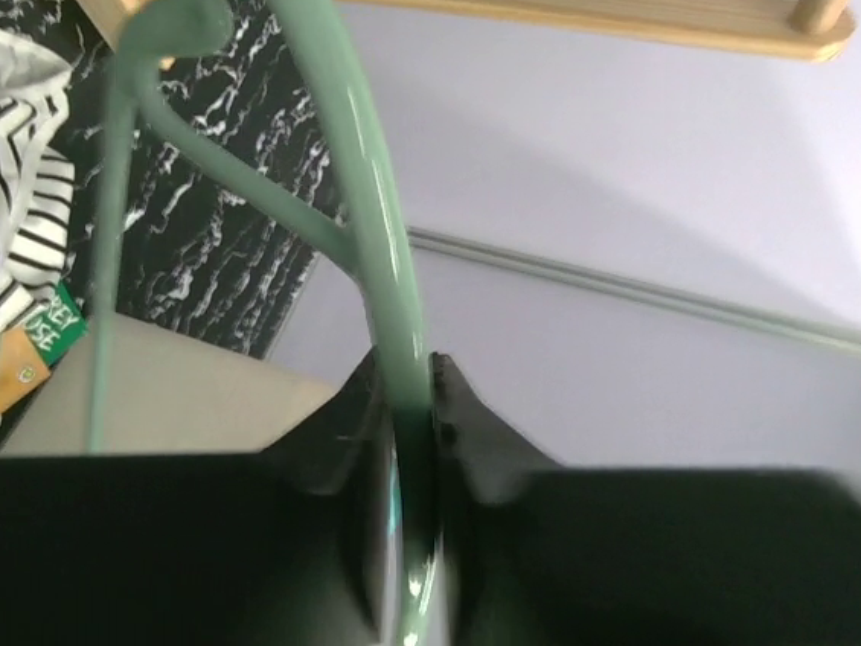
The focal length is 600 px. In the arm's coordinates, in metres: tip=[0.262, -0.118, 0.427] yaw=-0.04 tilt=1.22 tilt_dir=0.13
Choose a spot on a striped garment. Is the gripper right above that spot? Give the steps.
Striped garment: pixel (2, 186)
Going straight down, the gripper lands: left of the picture
Offset right in the picture: about 0.139 m
Offset up in the picture: about -0.107 m
Picture right, in the arm's axes = (cos(yaw), sin(yaw)) = (cos(-0.04), sin(-0.04)) = (0.999, -0.040)
Picture up, in the arm's axes = (-sin(yaw), cos(yaw)) = (0.040, 0.999)
Move = offset right * picture right + offset up * picture up = 0.139 * (0.999, -0.040) + (-0.107) * (0.040, 0.999) = (0.135, -0.112) m
Goal = tip + move = (0.262, -0.118) + (0.135, -0.112) = (0.397, -0.230) m
Length of the move = sqrt(0.135^2 + (-0.112)^2) = 0.175 m
Lined up (within 0.02 m)? 0.175 >= 0.02, so no
